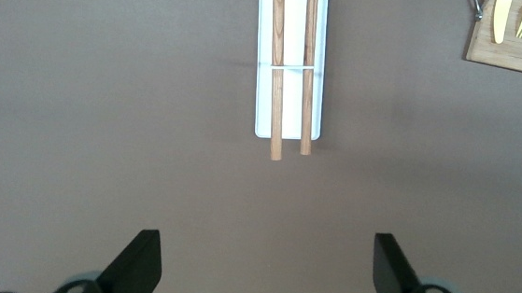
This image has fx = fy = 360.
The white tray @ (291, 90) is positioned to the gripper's right.
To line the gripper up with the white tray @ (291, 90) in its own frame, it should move 1.1 cm right and 6.9 cm up.
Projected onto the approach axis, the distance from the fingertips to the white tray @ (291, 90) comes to 37.8 cm.
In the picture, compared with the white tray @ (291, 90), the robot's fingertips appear lower.
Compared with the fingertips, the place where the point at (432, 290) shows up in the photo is lower.
